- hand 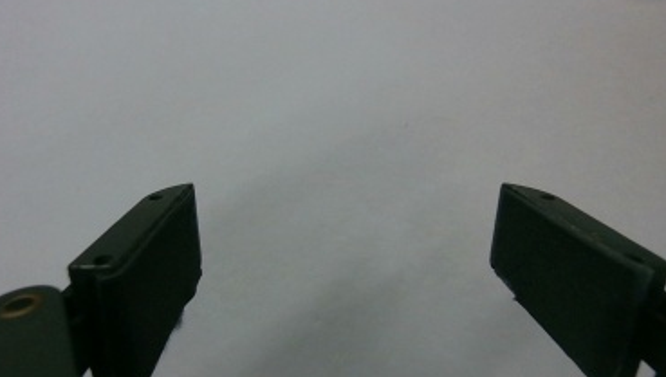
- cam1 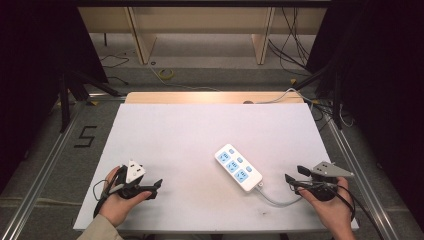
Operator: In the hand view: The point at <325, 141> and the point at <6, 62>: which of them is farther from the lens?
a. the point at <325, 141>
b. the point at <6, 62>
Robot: b. the point at <6, 62>
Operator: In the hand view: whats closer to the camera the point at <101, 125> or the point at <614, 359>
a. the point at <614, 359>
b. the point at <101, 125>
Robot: a. the point at <614, 359>
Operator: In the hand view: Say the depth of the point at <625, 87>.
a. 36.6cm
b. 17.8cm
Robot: b. 17.8cm
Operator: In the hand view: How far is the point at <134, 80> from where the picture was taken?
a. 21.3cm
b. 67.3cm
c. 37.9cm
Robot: a. 21.3cm
